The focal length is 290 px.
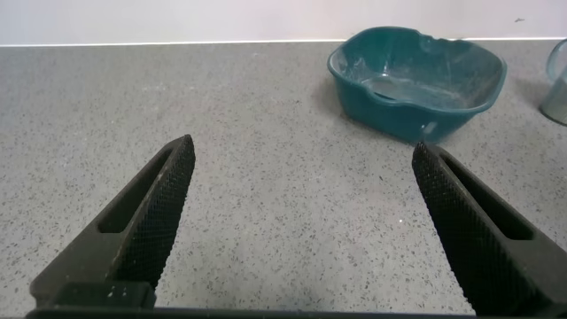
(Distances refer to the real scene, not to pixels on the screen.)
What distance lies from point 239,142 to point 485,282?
1.108 feet

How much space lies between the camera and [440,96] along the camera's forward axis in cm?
43.7

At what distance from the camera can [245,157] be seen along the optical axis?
0.37m

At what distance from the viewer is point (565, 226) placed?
296 millimetres

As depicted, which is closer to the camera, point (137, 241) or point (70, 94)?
point (137, 241)

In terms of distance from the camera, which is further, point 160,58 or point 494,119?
point 160,58

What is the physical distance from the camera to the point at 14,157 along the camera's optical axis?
15.03 inches

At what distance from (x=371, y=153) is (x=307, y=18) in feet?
1.18

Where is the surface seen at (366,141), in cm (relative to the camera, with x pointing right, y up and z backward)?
(12.1, 2.3, -39.1)

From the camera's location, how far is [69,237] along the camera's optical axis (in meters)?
0.29

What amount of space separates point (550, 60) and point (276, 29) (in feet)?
1.55

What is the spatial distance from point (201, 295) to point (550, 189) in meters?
0.40

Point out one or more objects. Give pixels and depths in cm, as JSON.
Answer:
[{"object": "cup", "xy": [558, 84], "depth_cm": 40.8}, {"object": "tray", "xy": [416, 80], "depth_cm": 46.1}]

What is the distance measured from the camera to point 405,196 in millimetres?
326

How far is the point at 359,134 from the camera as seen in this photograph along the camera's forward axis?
0.40 m

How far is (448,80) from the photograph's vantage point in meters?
0.43

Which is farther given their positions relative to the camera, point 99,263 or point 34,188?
point 34,188

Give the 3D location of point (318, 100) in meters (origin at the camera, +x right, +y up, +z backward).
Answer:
(0.065, 0.093, -0.458)
